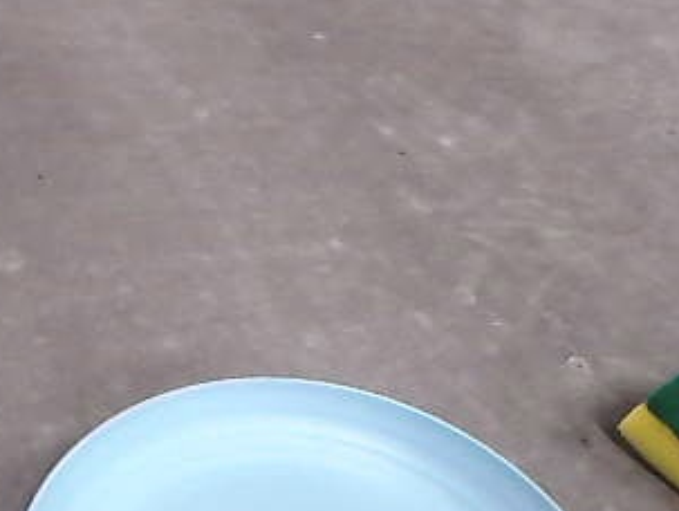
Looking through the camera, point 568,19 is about 36.4 inches away.
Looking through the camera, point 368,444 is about 15.6 inches away.
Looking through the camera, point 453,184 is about 24.7 inches away.
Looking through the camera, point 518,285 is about 21.7 inches away.
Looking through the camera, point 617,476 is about 17.4 inches away.
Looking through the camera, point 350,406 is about 15.7 inches away.
